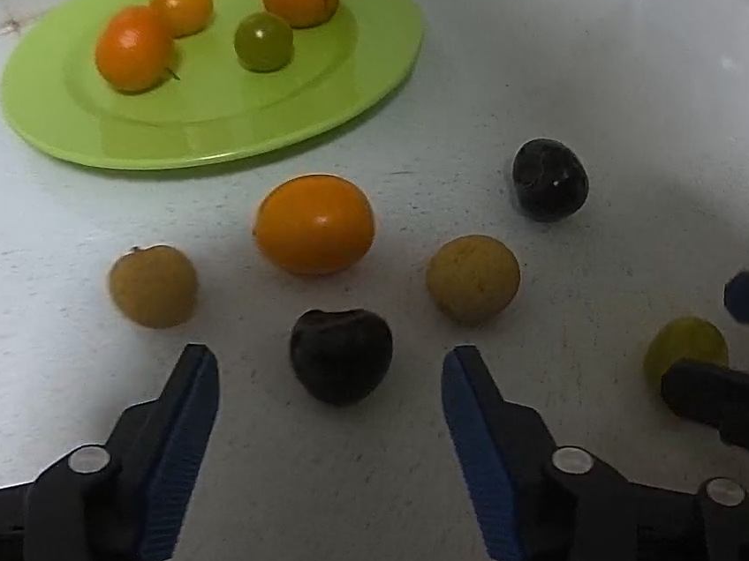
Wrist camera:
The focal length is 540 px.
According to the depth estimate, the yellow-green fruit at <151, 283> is 150 millimetres from the camera.
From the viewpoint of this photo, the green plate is 228 millimetres away.
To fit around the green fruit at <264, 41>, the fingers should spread 27 millimetres.
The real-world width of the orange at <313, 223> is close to 37 millimetres.
